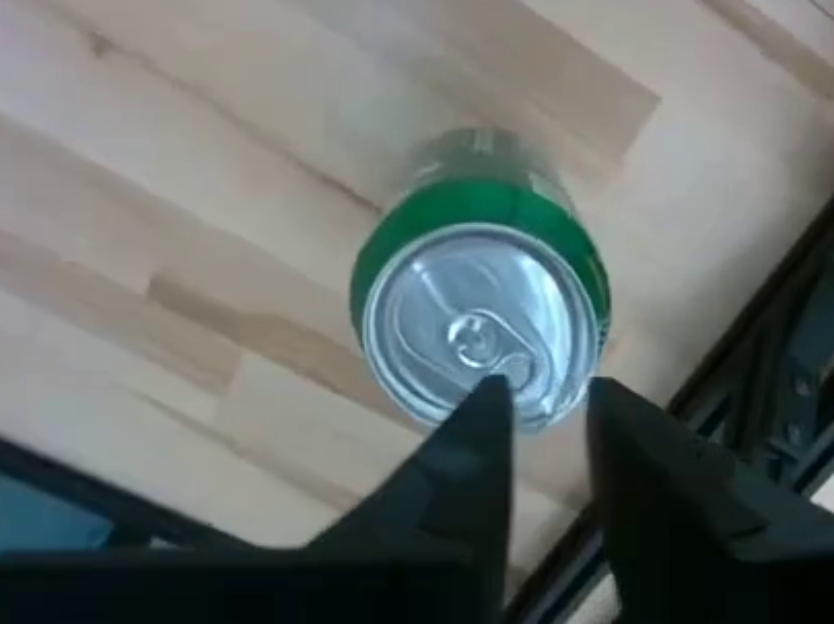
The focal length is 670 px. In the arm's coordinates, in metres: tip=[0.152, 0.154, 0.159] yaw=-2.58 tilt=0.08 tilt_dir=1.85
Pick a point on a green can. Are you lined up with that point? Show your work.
Green can: at (478, 334)
Going straight down, the gripper lands at: (552, 295)
Error right in the image ~ -0.017 m
Error up in the image ~ -0.008 m
Image right, in the arm's axes = (cos(yaw), sin(yaw)) = (cos(-2.58), sin(-2.58)) = (-0.846, -0.533)
Image up, in the arm's axes = (-sin(yaw), cos(yaw)) = (0.533, -0.846)
Move = error right * image right + error up * image up = -0.017 * (-0.846, -0.533) + (-0.008) * (0.533, -0.846) = (0.010, 0.016) m
Goal = tip + move = (0.152, 0.154) + (0.010, 0.016) = (0.162, 0.170) m
Length of the move = sqrt(0.010**2 + 0.016**2) = 0.019 m
Lined up (within 0.02 m)? 0.019 < 0.02, so yes
